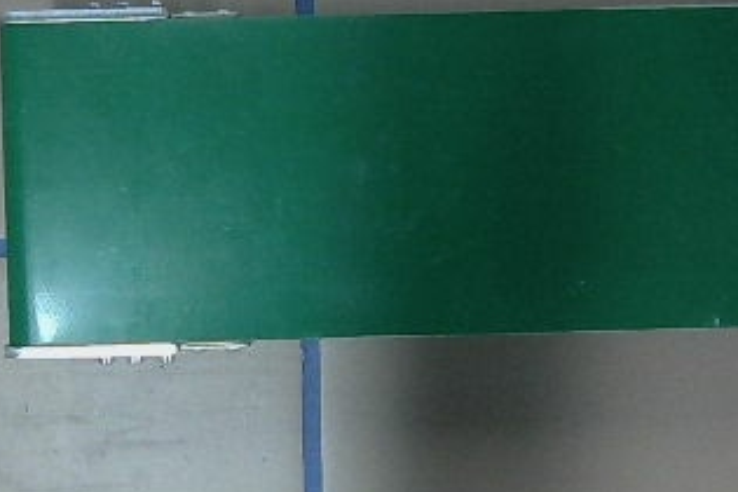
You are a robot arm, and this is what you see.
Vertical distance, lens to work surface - 57.8cm
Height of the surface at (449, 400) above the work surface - 0.0cm
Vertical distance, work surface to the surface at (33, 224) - 7.2cm
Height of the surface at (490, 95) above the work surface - 7.1cm
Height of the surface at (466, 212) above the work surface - 7.1cm
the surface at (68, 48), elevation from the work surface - 7.2cm
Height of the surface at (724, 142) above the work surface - 7.1cm
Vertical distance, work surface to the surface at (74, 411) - 0.0cm
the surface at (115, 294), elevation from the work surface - 7.3cm
